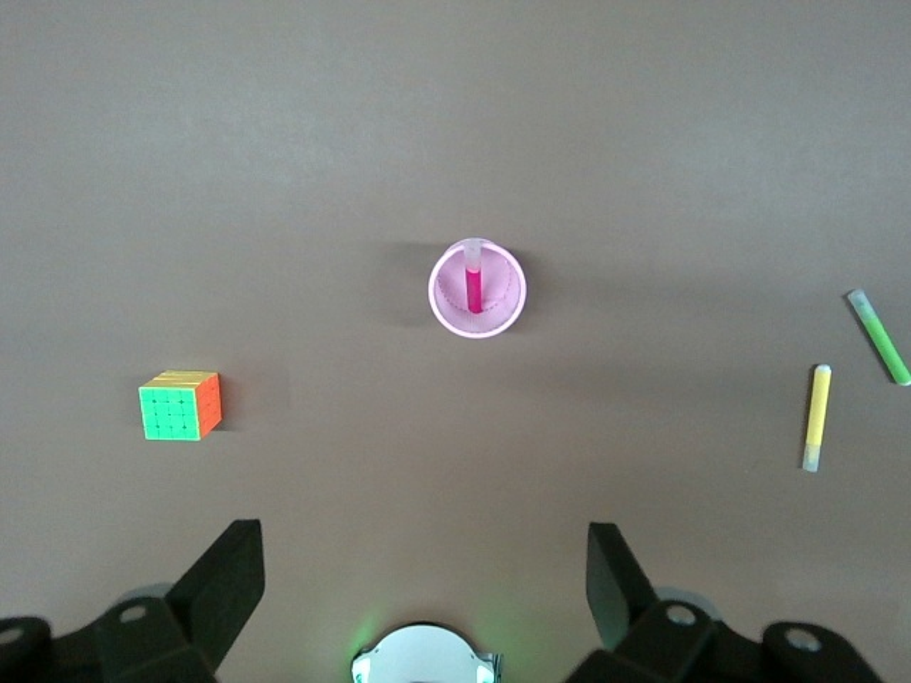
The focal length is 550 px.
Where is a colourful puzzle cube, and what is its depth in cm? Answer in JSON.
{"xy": [181, 401], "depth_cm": 57.4}
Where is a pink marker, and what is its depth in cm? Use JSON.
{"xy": [473, 245], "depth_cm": 48.5}
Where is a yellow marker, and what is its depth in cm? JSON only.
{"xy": [823, 373], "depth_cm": 62.6}
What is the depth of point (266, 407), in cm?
63.8
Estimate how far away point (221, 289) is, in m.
0.60
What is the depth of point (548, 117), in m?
0.56
